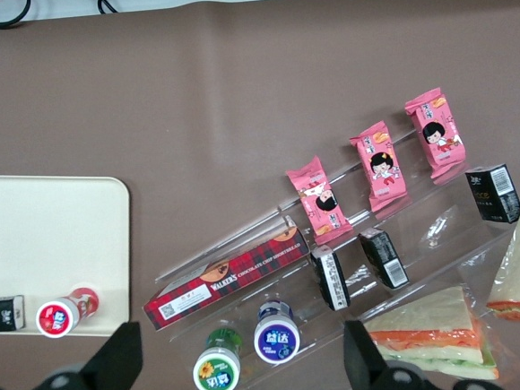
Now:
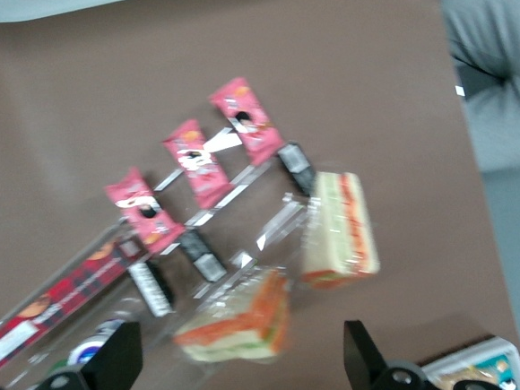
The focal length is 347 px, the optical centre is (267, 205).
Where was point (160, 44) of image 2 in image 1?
[353, 41]
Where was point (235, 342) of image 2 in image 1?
[441, 355]
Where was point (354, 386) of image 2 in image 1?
on the gripper
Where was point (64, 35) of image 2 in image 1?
[265, 19]
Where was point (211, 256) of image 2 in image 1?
[396, 261]
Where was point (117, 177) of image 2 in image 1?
[286, 164]
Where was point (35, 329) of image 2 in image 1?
[210, 294]
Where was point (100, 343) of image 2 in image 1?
[287, 324]
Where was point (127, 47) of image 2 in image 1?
[322, 40]
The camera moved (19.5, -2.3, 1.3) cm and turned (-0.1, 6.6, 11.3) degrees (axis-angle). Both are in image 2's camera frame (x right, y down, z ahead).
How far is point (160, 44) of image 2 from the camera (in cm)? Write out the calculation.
Match in image 1: (353, 41)
Lens distortion: small
Corrected for the turn = (353, 41) rotated by (0.1, -6.6, -11.3) degrees = (279, 33)
Shift in x = 279 - 160 = 119 px
Pixels from centre = 279 - 267 = 12 px
Depth = (focal length * move right - pixels from centre * move ahead) / shift = (347 * 19.5 - 12 * 1.3) / 119 = (6766.5 - 15.6) / 119 = 6750.9 / 119 = 56.7 cm
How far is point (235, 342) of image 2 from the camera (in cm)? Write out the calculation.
Match in image 1: (441, 355)
Lens distortion: small
Corrected for the turn = (441, 355) rotated by (0.1, -6.6, -11.3) degrees = (418, 315)
Shift in x = 418 - 235 = 183 px
Pixels from centre = 418 - 267 = 151 px
Depth = (focal length * move right - pixels from centre * move ahead) / shift = (347 * 19.5 - 151 * 1.3) / 183 = (6766.5 - 196.3) / 183 = 6570.2 / 183 = 35.9 cm
